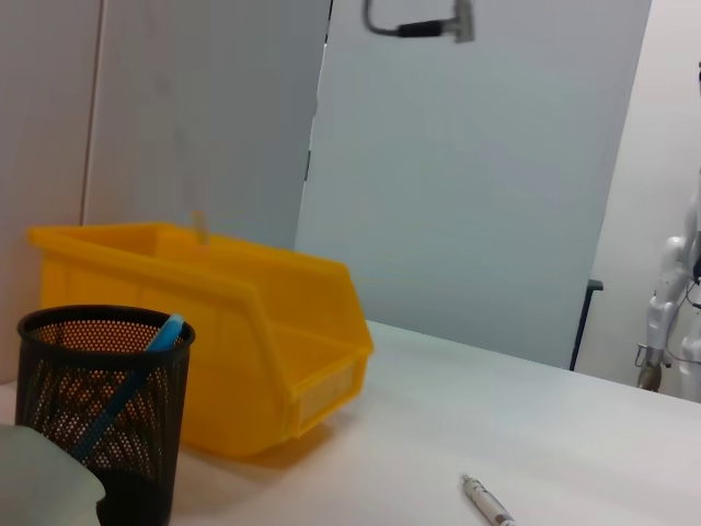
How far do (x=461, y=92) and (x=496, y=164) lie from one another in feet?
0.340

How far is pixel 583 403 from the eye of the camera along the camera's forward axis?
0.667 metres

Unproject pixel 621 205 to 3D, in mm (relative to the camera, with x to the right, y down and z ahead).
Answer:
(1015, -220, 2449)

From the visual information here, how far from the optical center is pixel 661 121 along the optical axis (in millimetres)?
2377

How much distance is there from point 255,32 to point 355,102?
0.203m

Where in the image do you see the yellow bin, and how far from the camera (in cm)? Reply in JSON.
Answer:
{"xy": [219, 329], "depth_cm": 41.5}

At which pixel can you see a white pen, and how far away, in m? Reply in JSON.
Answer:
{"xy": [491, 504], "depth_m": 0.414}

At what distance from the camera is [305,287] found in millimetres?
530

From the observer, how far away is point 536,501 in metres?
0.449

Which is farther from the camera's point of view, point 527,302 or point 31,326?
point 527,302

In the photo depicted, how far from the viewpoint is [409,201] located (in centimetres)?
89.2

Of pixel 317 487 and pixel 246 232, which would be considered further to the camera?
pixel 246 232

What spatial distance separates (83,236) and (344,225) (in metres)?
0.453

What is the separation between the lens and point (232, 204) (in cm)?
74.4

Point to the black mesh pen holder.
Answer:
(100, 412)

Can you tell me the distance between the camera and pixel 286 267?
0.535 m

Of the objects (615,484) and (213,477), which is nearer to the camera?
(213,477)

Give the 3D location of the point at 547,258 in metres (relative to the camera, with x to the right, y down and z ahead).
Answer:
(0.268, -0.010, 0.879)

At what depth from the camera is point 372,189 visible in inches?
35.29

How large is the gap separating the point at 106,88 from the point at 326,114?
39.7 cm
